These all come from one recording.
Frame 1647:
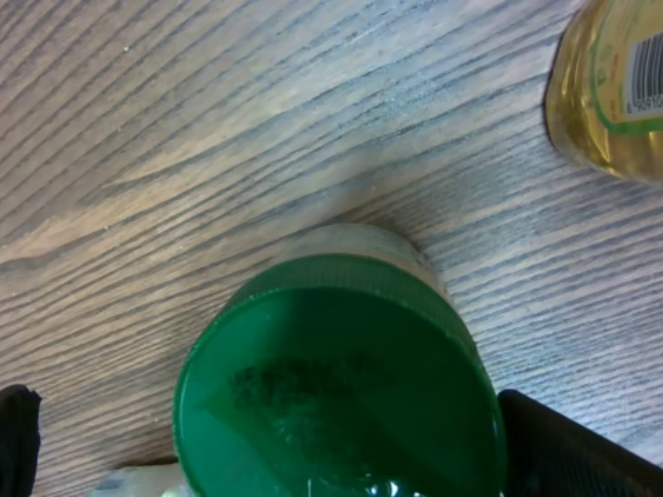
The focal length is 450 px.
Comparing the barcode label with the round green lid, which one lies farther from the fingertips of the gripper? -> the barcode label
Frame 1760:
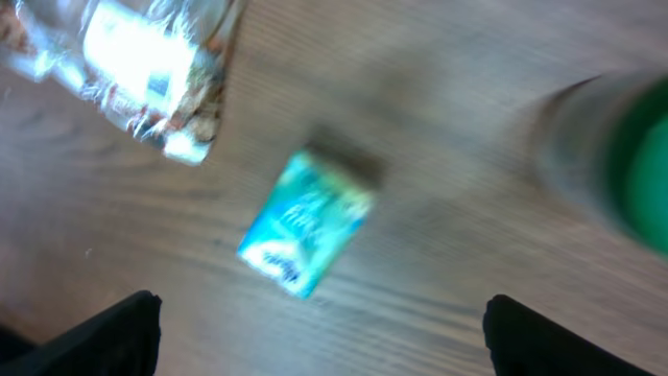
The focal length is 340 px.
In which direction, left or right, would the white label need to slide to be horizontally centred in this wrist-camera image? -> right
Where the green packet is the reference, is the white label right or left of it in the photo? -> left
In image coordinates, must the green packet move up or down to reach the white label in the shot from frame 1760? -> up
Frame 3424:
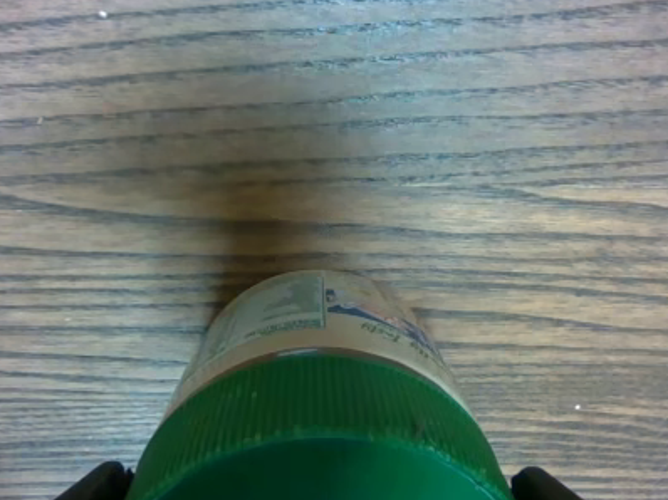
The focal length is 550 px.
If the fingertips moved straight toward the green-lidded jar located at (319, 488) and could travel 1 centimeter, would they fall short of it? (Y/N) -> Y
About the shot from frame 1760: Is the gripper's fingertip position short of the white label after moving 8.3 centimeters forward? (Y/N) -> Y
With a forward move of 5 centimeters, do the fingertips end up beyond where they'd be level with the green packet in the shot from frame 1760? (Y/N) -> N
